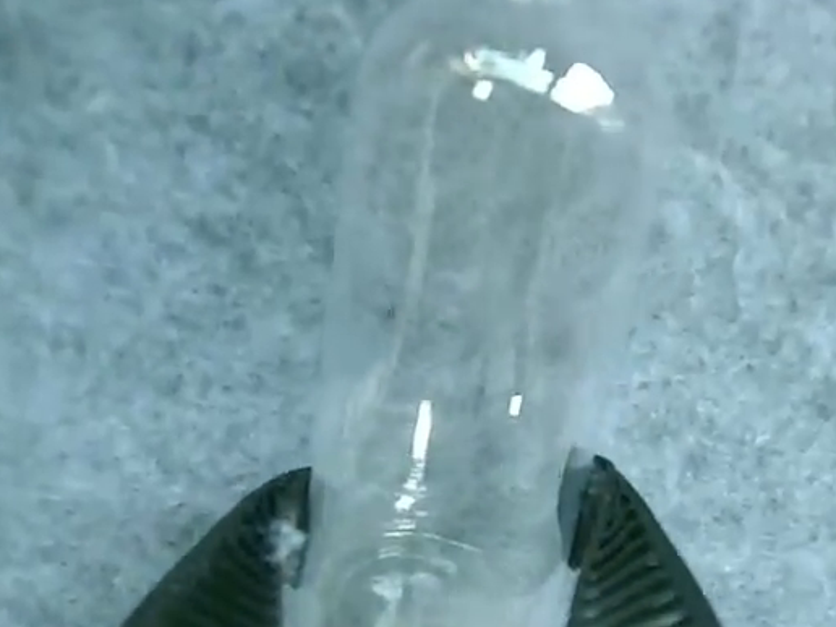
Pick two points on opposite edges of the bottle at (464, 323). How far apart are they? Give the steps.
True size ≈ 4.7 cm
Edges: (328, 309), (598, 338)
Size in the image = √((598 - 328)² + (338 - 309)²) = 272 px
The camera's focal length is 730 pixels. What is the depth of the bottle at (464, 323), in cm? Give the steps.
Distance from the camera = focal length · true size / size in the image = 730 · 4.7 / 272 = 12.6 cm
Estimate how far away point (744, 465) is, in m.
0.14
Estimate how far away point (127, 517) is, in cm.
13.1
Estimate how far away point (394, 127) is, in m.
0.12
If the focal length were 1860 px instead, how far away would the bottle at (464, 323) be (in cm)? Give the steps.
Distance from the camera = focal length · true size / size in the image = 1860 · 4.7 / 272 = 32.1 cm
